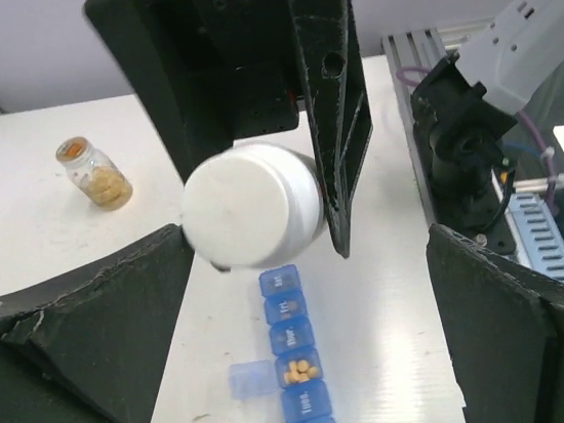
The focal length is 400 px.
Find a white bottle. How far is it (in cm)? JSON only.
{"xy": [252, 213], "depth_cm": 13.4}
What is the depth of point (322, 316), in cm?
39.2
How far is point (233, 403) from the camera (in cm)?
35.9
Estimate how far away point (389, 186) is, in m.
0.47
